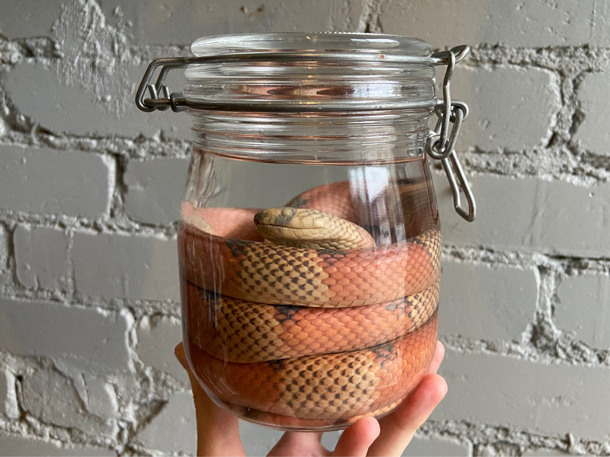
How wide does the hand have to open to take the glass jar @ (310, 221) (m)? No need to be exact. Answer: Approximately 0.12 m.
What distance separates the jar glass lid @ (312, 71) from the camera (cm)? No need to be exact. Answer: Approximately 31 cm.
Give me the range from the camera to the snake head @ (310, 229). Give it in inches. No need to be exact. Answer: Approximately 12 in.
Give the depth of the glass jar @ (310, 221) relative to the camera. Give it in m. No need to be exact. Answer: Approximately 0.32 m.
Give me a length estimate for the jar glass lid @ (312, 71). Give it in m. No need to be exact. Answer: Approximately 0.10 m.
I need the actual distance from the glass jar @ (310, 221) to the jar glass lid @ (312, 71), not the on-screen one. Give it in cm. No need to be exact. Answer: Approximately 6 cm.
